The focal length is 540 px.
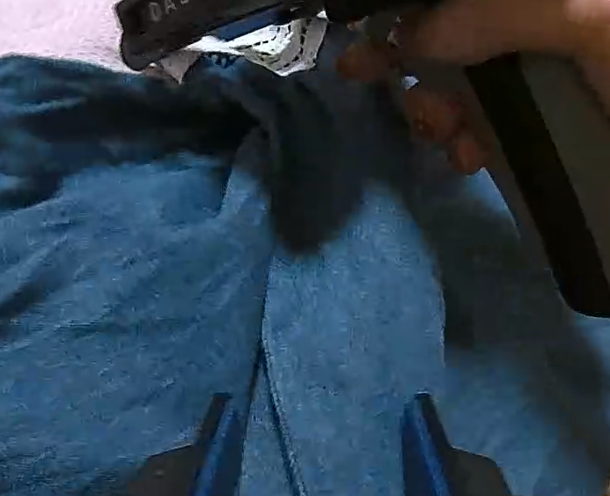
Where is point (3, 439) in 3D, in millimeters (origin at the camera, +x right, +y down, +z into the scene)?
(-60, 37, 90)

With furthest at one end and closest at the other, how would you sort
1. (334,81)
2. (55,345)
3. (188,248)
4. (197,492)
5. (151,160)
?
1. (334,81)
2. (151,160)
3. (188,248)
4. (55,345)
5. (197,492)

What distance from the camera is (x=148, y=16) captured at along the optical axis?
0.133 meters

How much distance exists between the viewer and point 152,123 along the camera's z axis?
15.4 cm

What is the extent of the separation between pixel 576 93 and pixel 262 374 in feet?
0.337

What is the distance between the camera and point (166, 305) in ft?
0.393

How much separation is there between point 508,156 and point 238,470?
10.2 centimetres

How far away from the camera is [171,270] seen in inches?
4.86

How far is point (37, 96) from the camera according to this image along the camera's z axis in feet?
0.449

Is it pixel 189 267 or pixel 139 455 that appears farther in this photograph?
pixel 189 267

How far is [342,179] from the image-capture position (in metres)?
0.163

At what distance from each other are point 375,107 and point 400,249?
60 mm

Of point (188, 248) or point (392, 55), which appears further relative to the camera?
point (392, 55)

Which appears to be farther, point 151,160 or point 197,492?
point 151,160

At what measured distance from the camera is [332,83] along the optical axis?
0.613ft

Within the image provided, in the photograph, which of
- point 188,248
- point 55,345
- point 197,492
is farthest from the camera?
point 188,248

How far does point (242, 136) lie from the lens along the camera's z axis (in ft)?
0.540

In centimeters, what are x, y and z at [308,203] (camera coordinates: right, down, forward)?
(0.1, -1.3, 15.5)

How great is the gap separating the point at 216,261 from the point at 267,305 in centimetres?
1.7

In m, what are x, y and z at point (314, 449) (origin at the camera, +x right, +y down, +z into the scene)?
(0.002, 0.044, 0.114)

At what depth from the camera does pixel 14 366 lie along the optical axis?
0.330 ft

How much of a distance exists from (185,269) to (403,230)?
68 millimetres

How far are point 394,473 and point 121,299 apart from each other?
0.243 ft
